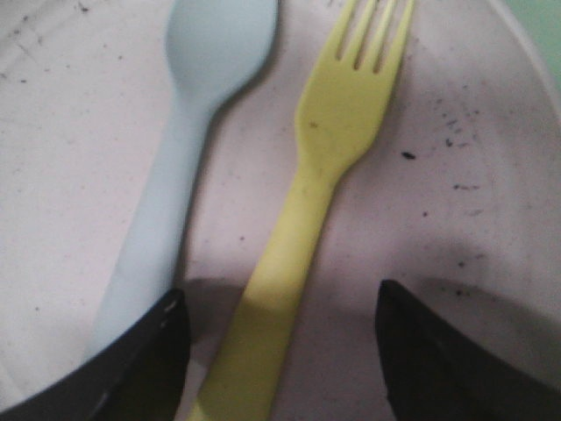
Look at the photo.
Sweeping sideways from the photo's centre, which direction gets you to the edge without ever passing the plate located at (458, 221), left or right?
left
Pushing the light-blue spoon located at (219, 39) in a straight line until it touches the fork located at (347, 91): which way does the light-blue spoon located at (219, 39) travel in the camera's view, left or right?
right
